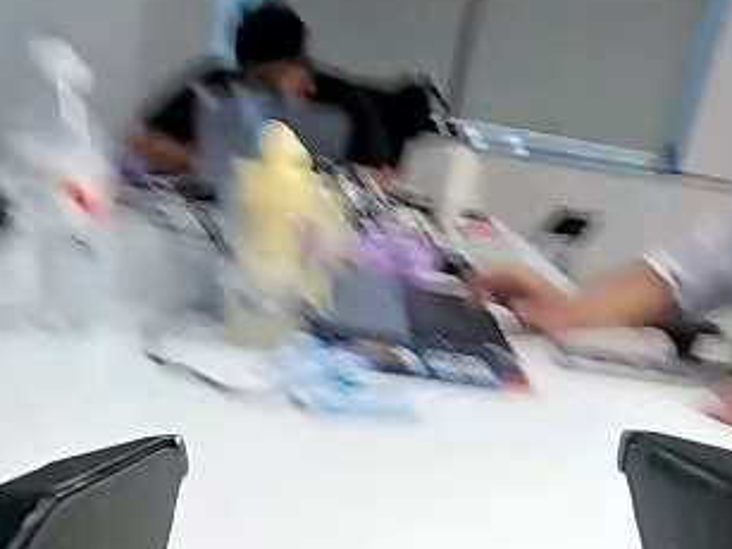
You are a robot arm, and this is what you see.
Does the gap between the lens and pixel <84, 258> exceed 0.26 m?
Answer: yes
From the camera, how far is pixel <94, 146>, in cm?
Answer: around 62.6 cm
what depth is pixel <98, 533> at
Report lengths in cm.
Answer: around 7.7 cm
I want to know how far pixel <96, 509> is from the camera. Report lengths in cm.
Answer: around 7.7 cm
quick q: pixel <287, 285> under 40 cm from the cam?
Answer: no
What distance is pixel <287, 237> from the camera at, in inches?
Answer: around 26.2 in
